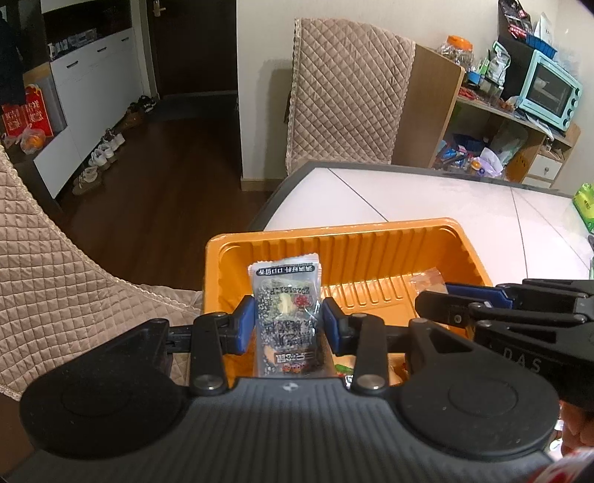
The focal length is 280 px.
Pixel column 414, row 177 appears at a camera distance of 1.5 feet.
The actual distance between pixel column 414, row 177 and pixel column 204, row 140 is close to 5.9 feet.
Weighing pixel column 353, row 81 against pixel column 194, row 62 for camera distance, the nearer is pixel column 353, row 81.
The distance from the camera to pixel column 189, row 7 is 5.9 feet.
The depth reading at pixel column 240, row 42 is 3.1 feet.
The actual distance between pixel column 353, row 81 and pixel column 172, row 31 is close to 7.4 feet.
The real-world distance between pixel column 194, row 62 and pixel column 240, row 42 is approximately 5.7 feet.
